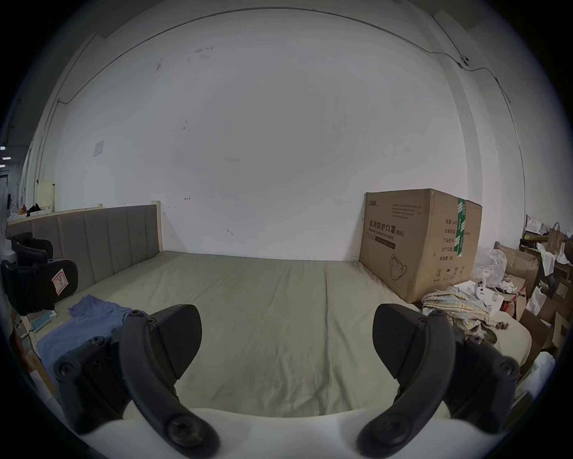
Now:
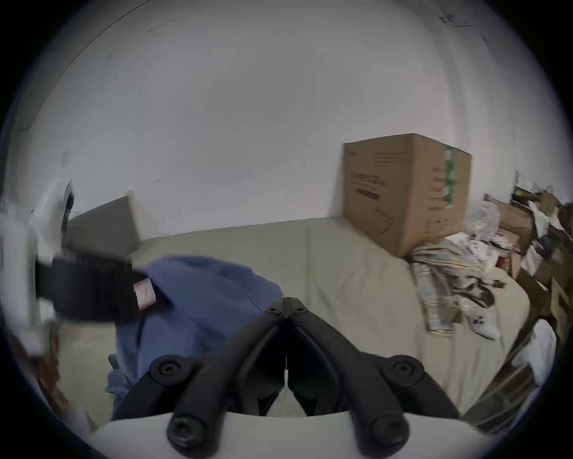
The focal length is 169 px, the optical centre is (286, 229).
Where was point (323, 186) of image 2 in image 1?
[343, 231]
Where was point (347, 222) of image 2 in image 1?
[362, 267]
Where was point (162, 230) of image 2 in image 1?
[182, 247]
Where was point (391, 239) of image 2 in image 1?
[404, 285]
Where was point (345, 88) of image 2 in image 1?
[372, 139]
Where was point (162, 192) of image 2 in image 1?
[190, 211]
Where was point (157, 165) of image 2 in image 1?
[190, 185]
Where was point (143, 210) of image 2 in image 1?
[167, 224]
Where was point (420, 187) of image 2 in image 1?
[434, 238]
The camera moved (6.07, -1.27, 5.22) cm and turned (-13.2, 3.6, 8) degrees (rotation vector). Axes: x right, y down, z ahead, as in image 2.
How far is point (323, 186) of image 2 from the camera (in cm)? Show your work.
In image 1: (343, 231)
Lens distortion: small
With the camera's turn undone = (343, 231) rotated by (13.2, -3.6, -8) degrees = (330, 185)
Parallax in x = 330 - 323 = 7 px, too small to triangulate
Depth by eye ≈ 106.2 cm
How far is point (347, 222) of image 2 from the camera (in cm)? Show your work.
In image 1: (362, 267)
Lens distortion: too large to triangulate
Depth by eye ≈ 100.9 cm
